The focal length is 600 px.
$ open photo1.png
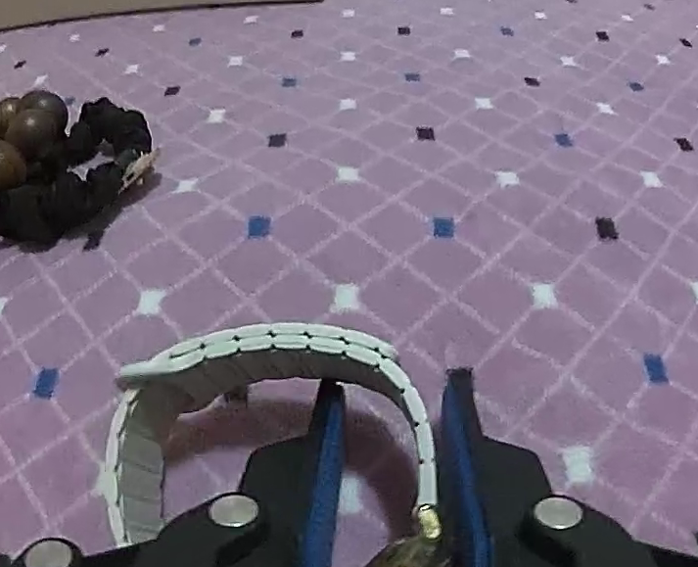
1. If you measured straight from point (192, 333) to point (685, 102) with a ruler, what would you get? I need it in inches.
8.8
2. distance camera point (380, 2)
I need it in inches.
12.0
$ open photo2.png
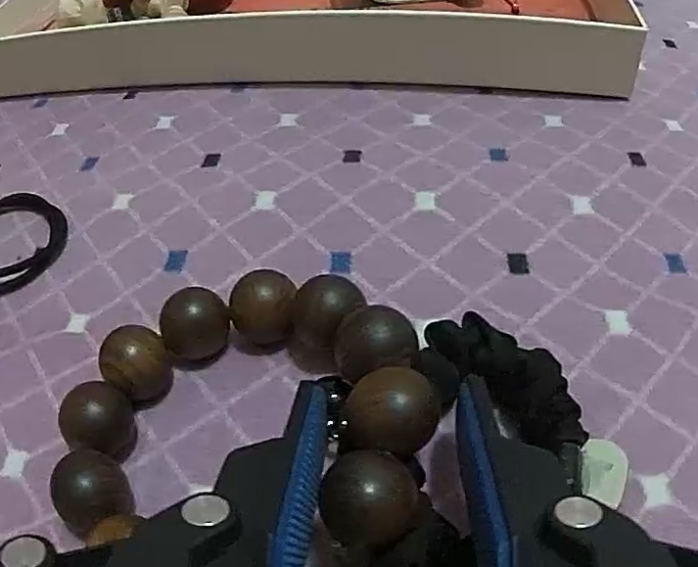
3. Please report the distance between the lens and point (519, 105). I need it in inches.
9.0
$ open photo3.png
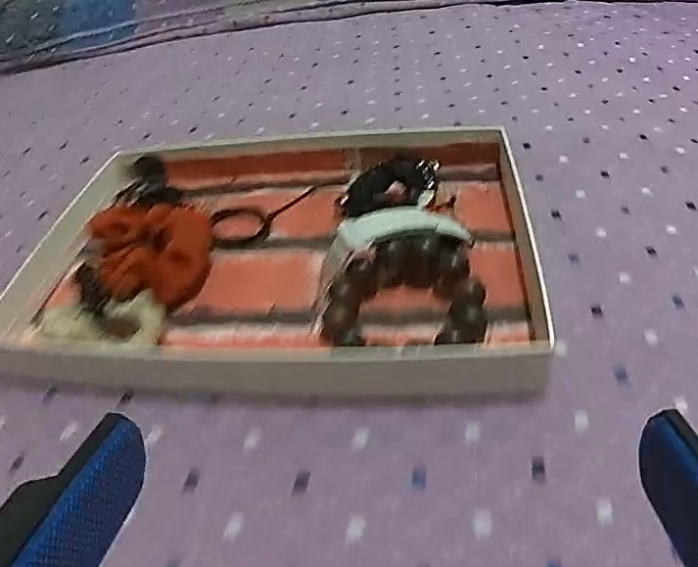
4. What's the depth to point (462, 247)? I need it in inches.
14.1
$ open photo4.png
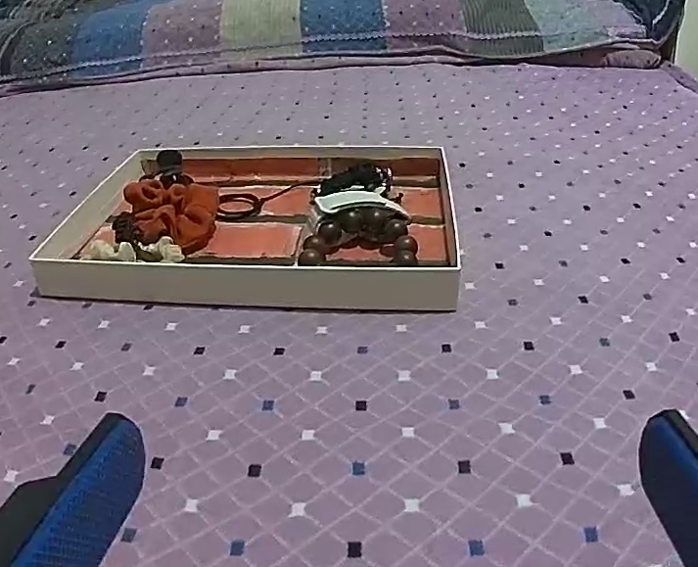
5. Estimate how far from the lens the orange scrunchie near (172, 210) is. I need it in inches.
19.0
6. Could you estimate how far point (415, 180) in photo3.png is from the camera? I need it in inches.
16.8
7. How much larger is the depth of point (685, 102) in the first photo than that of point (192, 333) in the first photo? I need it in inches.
3.2
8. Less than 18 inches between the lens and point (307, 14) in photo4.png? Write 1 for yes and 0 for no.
0
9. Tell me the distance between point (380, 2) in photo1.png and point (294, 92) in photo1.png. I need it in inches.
4.2
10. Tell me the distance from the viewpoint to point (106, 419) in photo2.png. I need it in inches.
5.2
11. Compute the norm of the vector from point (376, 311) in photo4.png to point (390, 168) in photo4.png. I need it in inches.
9.2
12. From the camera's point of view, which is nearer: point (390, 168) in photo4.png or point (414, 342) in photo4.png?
point (414, 342) in photo4.png
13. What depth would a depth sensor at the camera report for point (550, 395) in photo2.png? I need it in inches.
5.0
